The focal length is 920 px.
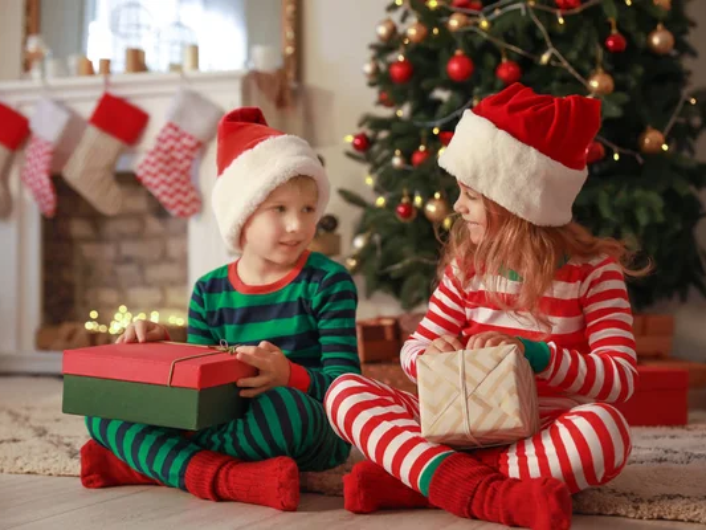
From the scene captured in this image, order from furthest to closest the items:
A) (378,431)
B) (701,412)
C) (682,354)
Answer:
(682,354)
(701,412)
(378,431)

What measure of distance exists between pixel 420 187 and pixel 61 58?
1858 millimetres

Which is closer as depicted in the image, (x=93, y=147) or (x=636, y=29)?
(x=636, y=29)

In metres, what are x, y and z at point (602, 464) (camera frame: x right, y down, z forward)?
(0.35, 0.28, 1.27)

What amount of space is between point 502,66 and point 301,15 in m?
1.23

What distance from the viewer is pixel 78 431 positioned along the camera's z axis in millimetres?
2103

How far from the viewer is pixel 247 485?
1.41m

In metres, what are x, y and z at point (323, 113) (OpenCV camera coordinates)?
(-0.11, -0.59, 3.53)

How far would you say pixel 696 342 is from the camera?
3210 mm

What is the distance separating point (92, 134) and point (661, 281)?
2.05m

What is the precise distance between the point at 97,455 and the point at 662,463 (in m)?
1.04

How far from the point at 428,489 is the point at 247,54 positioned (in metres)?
2.58

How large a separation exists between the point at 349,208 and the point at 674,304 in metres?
1.22

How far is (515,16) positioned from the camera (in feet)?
8.53

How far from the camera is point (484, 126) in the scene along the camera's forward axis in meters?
1.51

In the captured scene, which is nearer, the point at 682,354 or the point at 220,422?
the point at 220,422

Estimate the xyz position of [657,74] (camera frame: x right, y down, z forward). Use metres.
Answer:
(0.94, -0.58, 2.81)

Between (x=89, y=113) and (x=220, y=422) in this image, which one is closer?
(x=220, y=422)

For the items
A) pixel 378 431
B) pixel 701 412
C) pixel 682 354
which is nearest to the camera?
pixel 378 431

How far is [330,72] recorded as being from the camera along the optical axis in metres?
3.54

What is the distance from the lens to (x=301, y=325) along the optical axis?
1634mm

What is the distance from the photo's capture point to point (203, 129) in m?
3.25

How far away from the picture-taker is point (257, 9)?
3.55 metres
